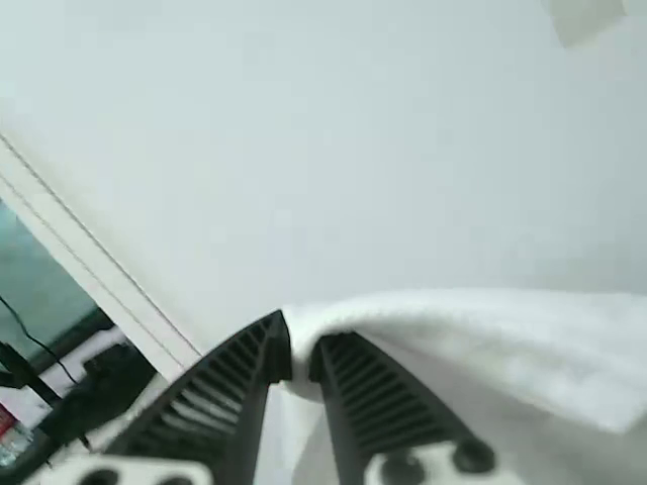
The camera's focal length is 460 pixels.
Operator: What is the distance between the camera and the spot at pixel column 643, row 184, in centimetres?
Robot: The camera is 52.0 centimetres from the spot at pixel column 643, row 184.
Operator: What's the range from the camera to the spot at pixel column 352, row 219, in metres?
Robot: It's roughly 0.565 metres from the lens.
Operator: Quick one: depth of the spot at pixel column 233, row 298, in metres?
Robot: 0.614 metres from the camera.
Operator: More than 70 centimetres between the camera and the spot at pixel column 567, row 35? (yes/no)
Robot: no
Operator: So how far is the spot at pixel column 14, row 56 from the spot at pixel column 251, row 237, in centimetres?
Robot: It's about 34.8 centimetres.
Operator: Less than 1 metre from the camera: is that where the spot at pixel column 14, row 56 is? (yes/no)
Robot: yes
